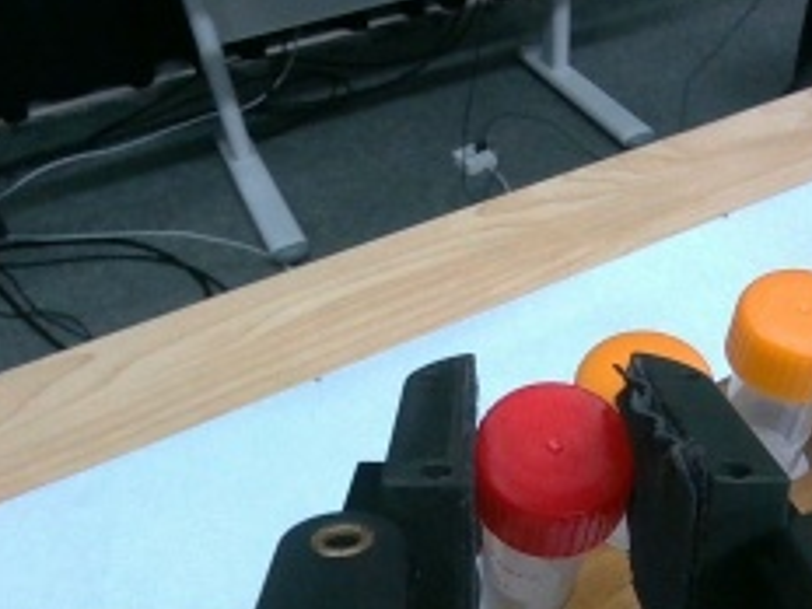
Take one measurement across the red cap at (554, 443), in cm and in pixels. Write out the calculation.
True span ≈ 2.0 cm
Endpoints: (554, 383), (554, 554)
Span in the image = 554 - 383 = 171 px
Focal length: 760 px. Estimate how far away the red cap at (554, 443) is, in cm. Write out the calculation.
Depth = focal length · true span / span in the image = 760 · 2.0 / 171 = 8.9 cm
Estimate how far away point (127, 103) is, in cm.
181.5
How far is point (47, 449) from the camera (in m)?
0.30
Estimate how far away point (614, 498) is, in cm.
8.8
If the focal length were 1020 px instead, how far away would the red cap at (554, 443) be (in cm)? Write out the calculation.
Depth = focal length · true span / span in the image = 1020 · 2.0 / 171 = 11.9 cm
